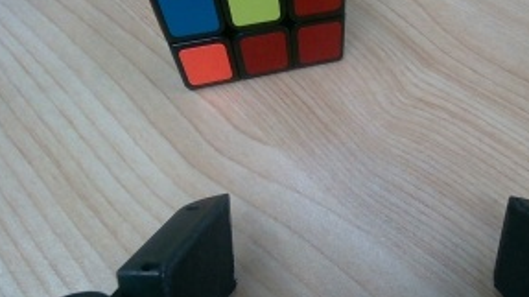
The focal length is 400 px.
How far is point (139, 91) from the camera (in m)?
0.136
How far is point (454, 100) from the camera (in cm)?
13.4
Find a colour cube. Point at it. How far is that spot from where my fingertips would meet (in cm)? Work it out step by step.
Where the fingertips would meet: at (357, 229), depth ≈ 11.2 cm
Colour cube: at (246, 32), depth ≈ 12.0 cm
Forward = object depth - fingertip depth = 12.0 - 11.2 = 0.8 cm
Right of the fingertips ≈ -3.3 cm
Down from the fingertips ≈ -5.9 cm
Distance = √(forward² + right² + down²) = √(0.8² + (-3.3)² + (-5.9)²) = 6.8 cm
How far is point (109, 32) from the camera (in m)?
0.151
